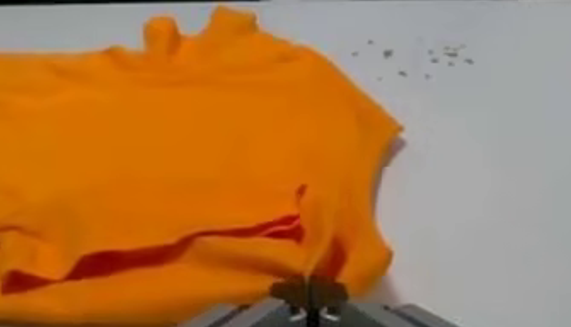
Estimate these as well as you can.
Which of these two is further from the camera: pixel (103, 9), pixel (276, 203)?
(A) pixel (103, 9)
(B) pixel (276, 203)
(A) pixel (103, 9)
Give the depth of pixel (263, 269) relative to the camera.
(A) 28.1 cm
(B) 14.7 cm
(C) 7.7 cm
(A) 28.1 cm
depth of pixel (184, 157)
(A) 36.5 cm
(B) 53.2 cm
(A) 36.5 cm
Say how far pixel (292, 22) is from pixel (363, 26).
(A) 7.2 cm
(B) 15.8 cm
(A) 7.2 cm
